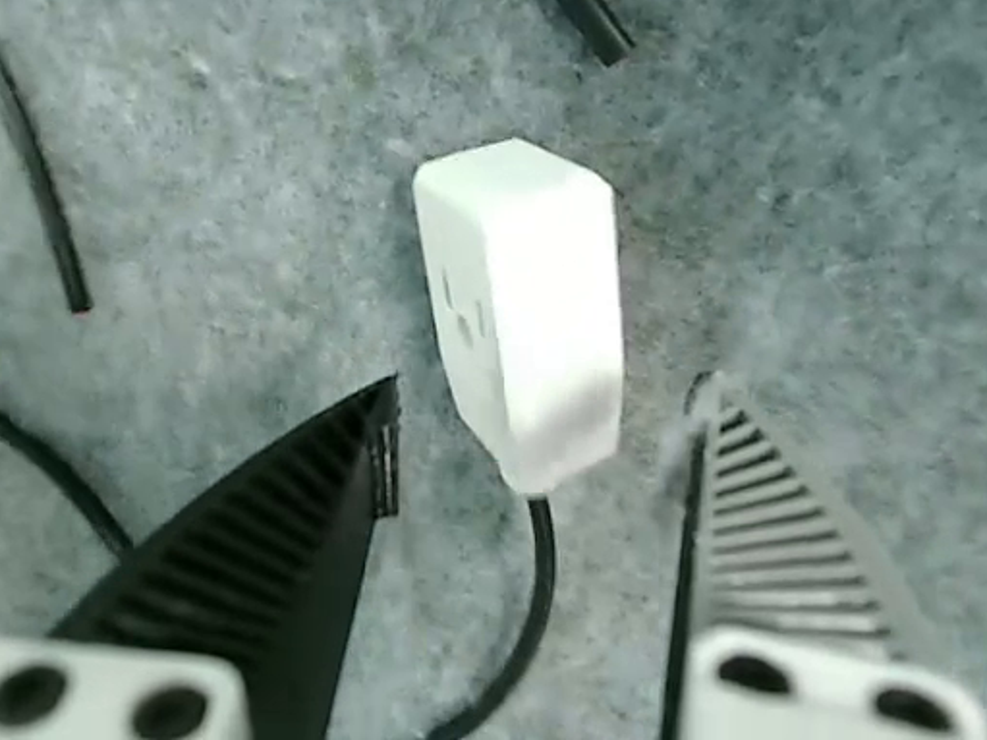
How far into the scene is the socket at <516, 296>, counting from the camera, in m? The camera is 0.118 m from the socket at <516, 296>.
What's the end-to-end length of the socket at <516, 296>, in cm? Looks like 5.4 cm.
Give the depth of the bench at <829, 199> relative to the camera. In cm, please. 14.2 cm or so.
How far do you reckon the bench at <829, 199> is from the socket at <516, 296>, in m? They're about 0.060 m apart.
